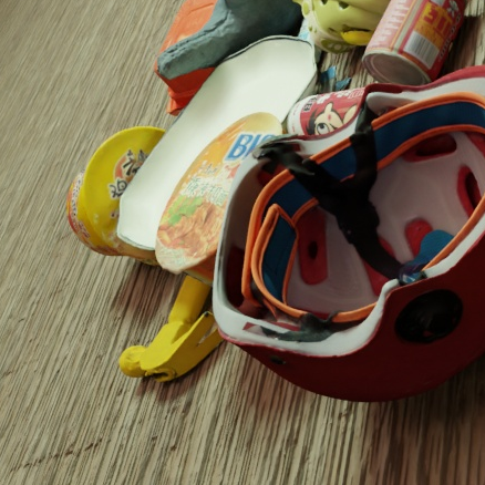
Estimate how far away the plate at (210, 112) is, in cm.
100.1
